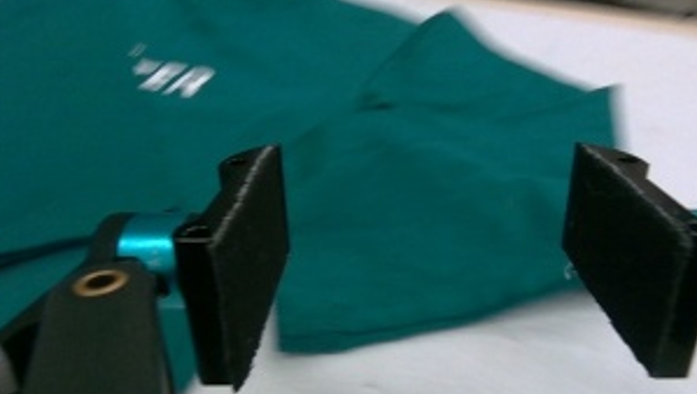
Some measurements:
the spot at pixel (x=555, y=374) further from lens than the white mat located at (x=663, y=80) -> nope
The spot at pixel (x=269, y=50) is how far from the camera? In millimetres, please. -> 328 millimetres
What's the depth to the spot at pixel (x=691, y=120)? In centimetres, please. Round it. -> 26 centimetres
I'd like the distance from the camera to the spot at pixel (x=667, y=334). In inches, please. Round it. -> 3 inches
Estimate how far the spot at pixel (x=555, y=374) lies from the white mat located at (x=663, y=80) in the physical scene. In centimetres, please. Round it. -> 22 centimetres
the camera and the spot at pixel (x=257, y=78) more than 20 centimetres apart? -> yep
